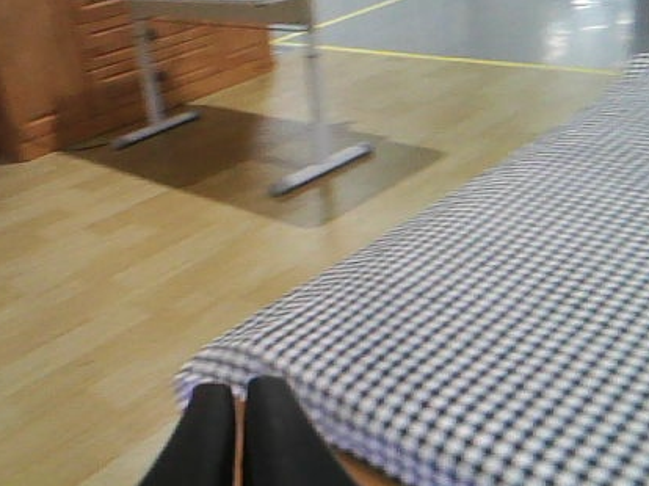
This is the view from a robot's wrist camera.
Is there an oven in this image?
no

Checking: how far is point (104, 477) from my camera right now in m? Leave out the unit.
1.48

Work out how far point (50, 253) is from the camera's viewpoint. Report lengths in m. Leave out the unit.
2.41

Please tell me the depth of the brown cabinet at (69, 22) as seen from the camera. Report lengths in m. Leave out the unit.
3.25

